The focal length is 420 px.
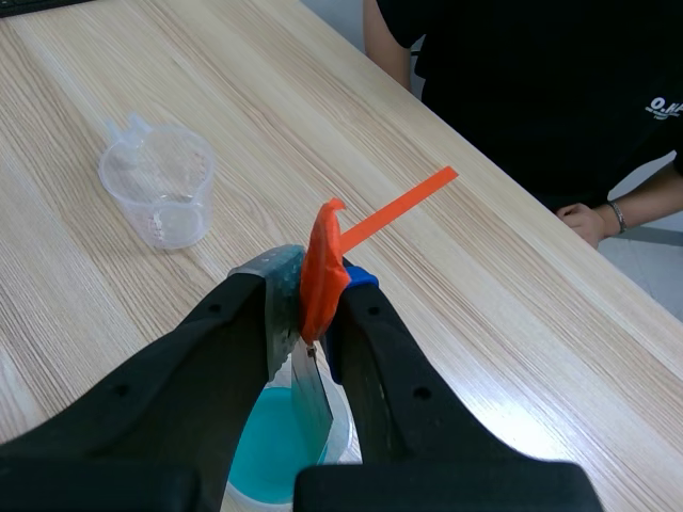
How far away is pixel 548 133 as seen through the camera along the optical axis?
62.0 cm

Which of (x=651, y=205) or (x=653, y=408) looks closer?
(x=653, y=408)

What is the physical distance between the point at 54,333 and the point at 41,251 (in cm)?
8.5

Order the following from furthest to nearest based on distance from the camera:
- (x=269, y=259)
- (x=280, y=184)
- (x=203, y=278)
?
(x=280, y=184) → (x=203, y=278) → (x=269, y=259)

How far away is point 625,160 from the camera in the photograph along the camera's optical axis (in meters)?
0.650

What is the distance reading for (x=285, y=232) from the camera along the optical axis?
438 mm

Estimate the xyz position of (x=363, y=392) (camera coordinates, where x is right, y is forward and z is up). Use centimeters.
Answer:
(0.3, 8.4, -2.8)

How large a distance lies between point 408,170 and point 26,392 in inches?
17.14

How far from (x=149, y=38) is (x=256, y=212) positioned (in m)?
0.315

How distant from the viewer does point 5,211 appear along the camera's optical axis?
0.391 m

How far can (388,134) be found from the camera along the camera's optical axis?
0.545 metres

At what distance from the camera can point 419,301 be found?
16.81 inches

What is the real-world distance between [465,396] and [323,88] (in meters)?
0.427

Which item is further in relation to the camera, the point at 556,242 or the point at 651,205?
the point at 651,205

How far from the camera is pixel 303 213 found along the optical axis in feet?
1.491

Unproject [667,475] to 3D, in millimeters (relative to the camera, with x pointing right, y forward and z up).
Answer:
(297, 383, -206)

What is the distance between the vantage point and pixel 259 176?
47.0 cm

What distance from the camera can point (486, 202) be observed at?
0.517 meters

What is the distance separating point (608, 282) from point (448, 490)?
1.762ft

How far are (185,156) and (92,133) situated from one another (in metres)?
0.149

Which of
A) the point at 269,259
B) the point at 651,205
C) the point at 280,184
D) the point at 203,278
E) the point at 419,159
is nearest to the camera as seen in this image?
the point at 269,259

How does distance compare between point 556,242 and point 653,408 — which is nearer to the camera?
point 653,408

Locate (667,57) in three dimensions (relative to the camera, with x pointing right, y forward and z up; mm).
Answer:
(378, 487, 233)
